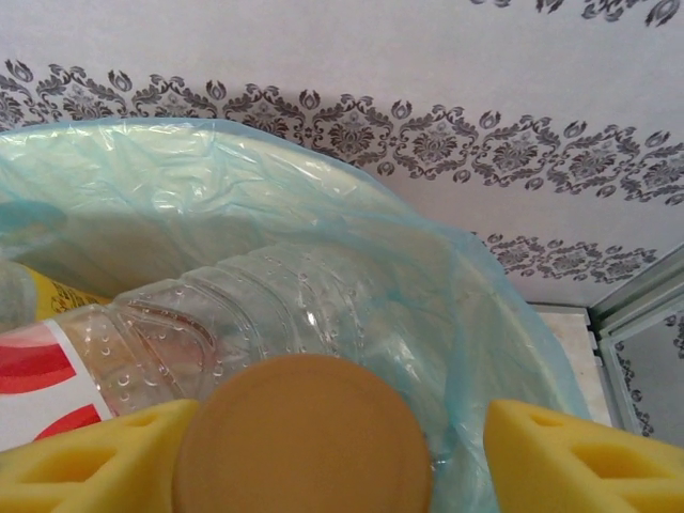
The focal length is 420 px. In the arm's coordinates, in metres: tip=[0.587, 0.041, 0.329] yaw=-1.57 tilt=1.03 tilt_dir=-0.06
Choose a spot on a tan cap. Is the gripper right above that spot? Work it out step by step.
Tan cap: at (302, 428)
Spot straight below the gripper: (345, 419)
Offset right in the picture ≈ -0.009 m
Offset up in the picture ≈ -0.004 m
Picture right, in the arm's axes = (cos(yaw), sin(yaw)) = (cos(-1.57), sin(-1.57)) = (0.001, -1.000)
Picture up, in the arm's axes = (-sin(yaw), cos(yaw)) = (1.000, 0.001)
Move = offset right · picture right + offset up · picture up = -0.009 · (0.001, -1.000) + (-0.004) · (1.000, 0.001) = (-0.004, 0.009) m
Goal = tip + move = (0.587, 0.041) + (-0.004, 0.009) = (0.583, 0.050) m
Distance to move = √((-0.004)² + 0.009²) = 0.010 m
Lined up (within 0.02 m)? 0.010 < 0.02, so yes
